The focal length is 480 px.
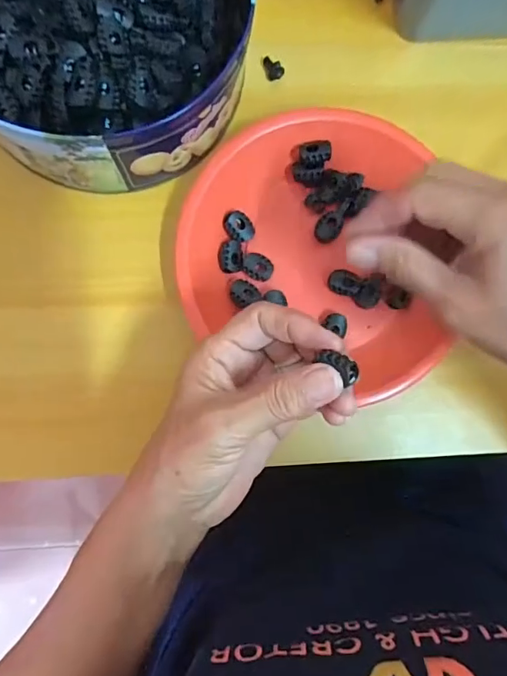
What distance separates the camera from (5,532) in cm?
90.3

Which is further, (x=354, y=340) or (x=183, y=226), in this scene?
(x=354, y=340)

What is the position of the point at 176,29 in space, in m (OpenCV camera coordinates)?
(-0.046, -0.186, 0.289)

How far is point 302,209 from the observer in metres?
0.339

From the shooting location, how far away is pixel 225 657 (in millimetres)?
216

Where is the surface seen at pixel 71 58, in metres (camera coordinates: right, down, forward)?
(-0.105, -0.162, 0.277)

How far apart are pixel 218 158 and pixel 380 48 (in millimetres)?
162

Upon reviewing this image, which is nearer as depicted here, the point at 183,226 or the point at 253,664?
the point at 253,664

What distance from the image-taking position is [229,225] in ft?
1.071

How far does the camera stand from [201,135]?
308 millimetres

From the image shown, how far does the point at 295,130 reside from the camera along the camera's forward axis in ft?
1.072

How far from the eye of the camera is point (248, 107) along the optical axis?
1.148ft

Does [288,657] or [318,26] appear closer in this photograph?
[288,657]

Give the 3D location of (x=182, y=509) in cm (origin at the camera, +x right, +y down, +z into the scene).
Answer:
(-3.6, 8.7, 24.2)

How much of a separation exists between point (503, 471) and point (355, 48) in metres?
0.382

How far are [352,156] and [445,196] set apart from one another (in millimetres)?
130

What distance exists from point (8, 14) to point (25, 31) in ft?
0.037

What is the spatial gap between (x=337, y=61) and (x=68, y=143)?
0.218 metres

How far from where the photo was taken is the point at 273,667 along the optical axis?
0.208 m

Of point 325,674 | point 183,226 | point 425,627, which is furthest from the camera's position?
point 183,226

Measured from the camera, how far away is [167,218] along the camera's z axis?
33.8 cm

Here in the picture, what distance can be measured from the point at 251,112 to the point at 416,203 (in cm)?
18.0

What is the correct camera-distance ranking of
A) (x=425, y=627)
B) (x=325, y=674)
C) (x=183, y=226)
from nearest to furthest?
1. (x=325, y=674)
2. (x=425, y=627)
3. (x=183, y=226)
